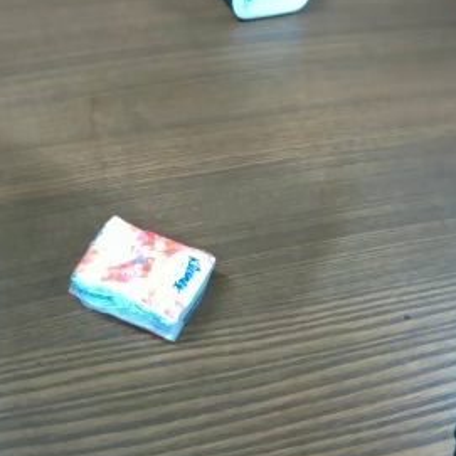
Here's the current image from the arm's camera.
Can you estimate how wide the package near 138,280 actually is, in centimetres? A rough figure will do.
About 7 centimetres.
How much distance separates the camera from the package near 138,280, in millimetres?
312 millimetres, roughly.
